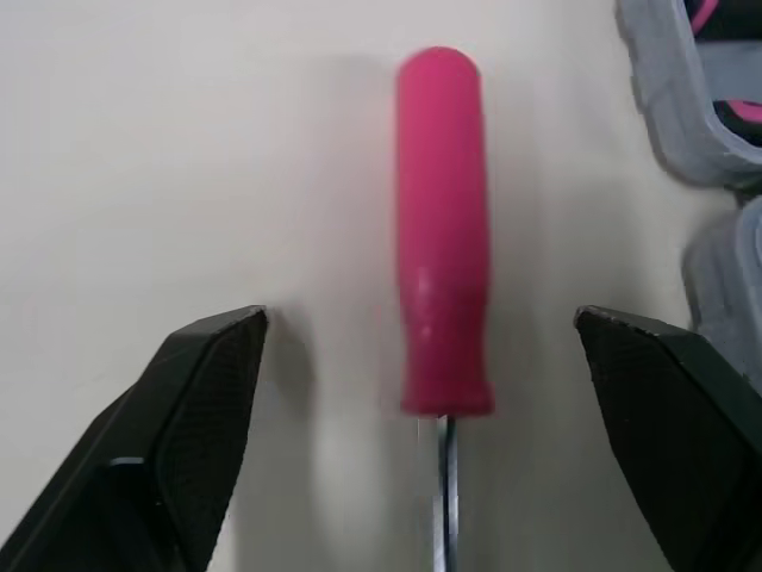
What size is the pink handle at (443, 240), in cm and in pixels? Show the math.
Physical span ≈ 8.3 cm
Edges: (438, 48), (448, 413)
Span in the image = sqrt((448 - 438)^2 + (413 - 48)^2) = 365 px
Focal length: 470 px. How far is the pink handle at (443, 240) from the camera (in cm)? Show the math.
Distance = focal length * physical span / span in the image = 470 * 8.3 / 365 = 10.7 cm
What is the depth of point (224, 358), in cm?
7.5
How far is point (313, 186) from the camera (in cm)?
11.5
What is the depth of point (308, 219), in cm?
11.3
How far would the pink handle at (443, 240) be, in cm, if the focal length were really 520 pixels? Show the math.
Distance = focal length * physical span / span in the image = 520 * 8.3 / 365 = 11.8 cm
